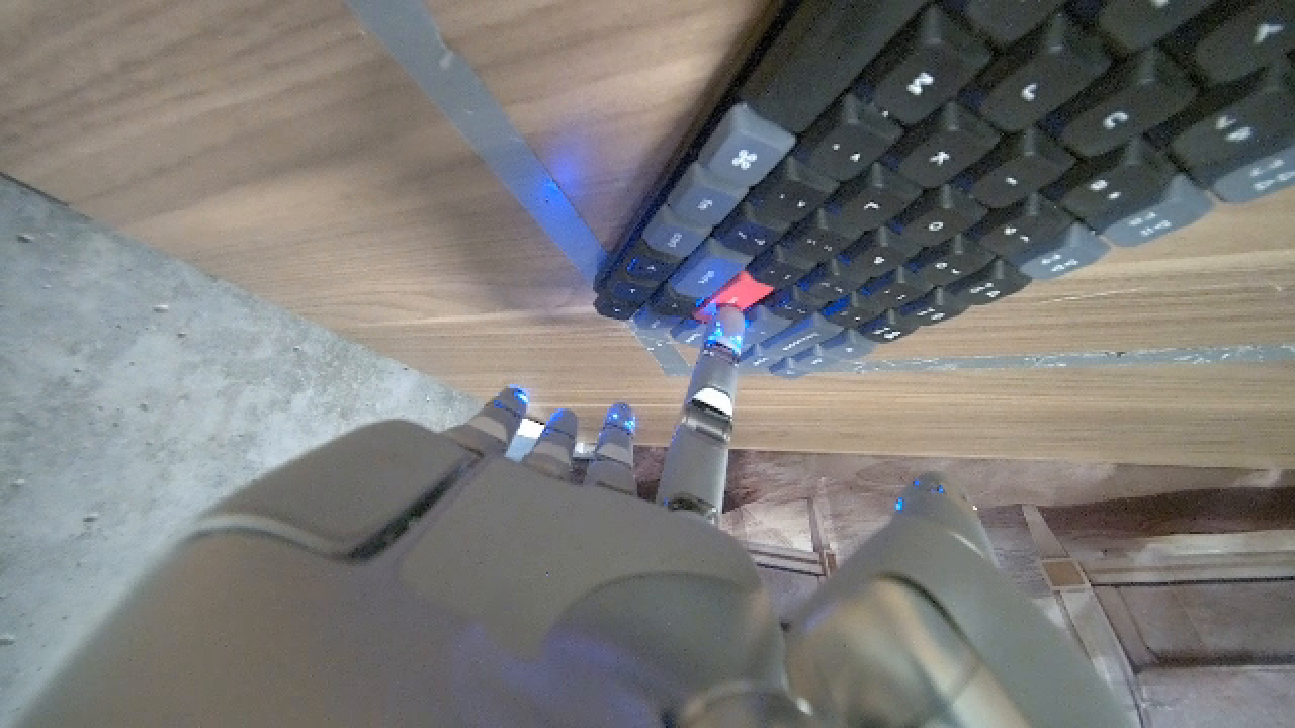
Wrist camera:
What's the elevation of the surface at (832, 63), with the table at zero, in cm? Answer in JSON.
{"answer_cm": 1.7}
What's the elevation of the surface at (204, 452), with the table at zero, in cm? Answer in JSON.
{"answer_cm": 8.4}
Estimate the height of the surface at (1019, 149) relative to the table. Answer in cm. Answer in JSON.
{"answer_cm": 1.9}
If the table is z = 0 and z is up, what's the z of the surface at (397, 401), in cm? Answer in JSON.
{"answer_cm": 2.4}
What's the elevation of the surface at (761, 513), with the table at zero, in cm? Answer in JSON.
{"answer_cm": 6.3}
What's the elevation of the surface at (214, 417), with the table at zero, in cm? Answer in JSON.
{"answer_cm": 6.5}
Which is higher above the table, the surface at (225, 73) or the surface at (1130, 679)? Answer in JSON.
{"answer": "surface at (1130, 679)"}
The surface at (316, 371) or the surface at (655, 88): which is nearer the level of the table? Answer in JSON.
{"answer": "surface at (655, 88)"}
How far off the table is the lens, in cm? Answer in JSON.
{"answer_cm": 10.2}
